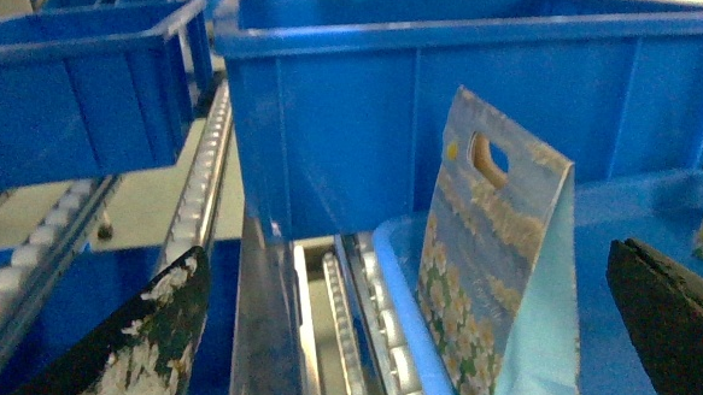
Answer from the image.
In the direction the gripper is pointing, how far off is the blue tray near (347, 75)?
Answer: 26.4 cm along the approach axis.
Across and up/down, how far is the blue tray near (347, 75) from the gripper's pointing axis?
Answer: Move 2.3 cm left and 6.5 cm down.
